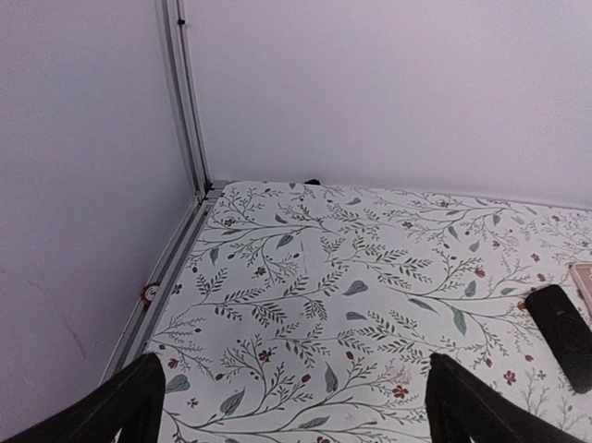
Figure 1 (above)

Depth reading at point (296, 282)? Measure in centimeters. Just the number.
37
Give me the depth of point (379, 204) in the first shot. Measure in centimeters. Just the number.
48
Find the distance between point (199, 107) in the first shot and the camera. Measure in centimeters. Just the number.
48
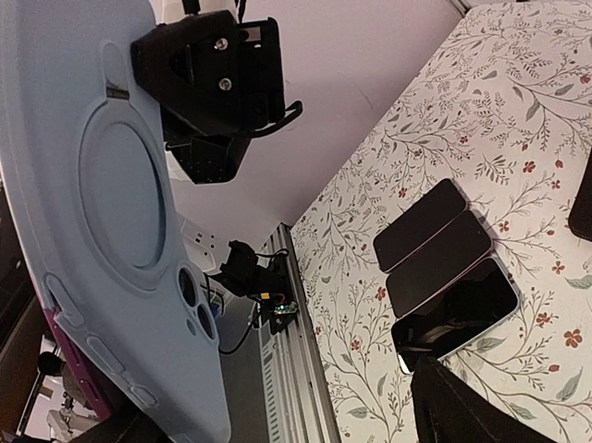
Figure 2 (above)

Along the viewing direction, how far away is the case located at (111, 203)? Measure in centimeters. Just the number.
6
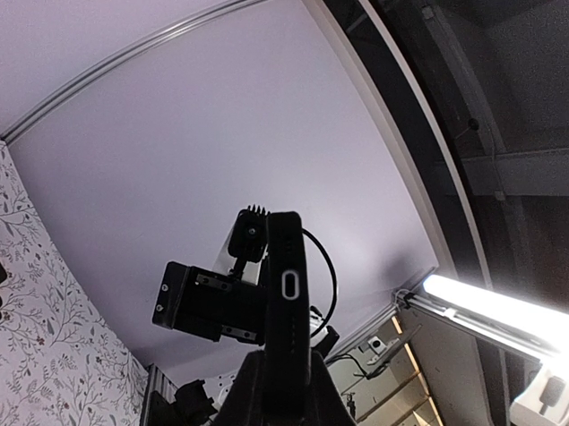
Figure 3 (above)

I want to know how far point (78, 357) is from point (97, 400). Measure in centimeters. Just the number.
9
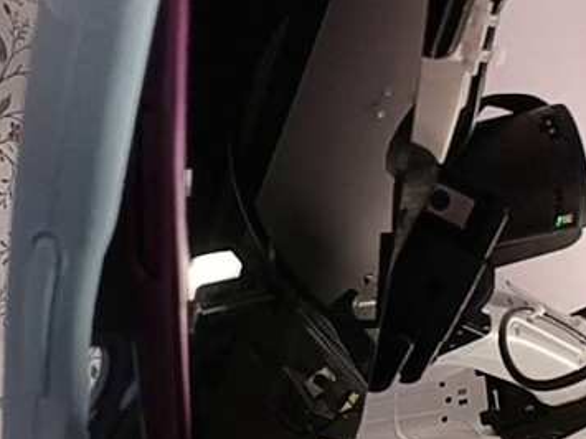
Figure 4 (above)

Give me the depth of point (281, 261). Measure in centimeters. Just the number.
9
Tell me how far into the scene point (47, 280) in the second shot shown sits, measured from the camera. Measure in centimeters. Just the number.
4
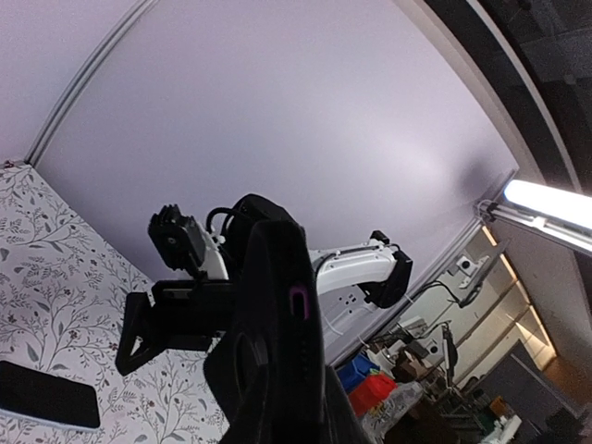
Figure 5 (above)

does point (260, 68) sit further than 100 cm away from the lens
no
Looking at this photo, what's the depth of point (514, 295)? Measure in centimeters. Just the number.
448
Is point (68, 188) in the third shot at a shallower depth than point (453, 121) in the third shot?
yes
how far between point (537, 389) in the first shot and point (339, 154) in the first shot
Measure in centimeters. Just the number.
44
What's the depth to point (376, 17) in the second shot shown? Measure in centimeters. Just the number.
59
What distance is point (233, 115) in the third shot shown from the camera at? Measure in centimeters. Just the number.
75
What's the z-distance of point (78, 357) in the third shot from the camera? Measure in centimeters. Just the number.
44
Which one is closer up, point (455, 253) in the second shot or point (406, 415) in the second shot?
point (406, 415) in the second shot
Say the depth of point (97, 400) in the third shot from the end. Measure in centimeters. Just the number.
40
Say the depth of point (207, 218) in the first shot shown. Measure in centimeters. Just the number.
47
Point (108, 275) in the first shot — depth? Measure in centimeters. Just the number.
33
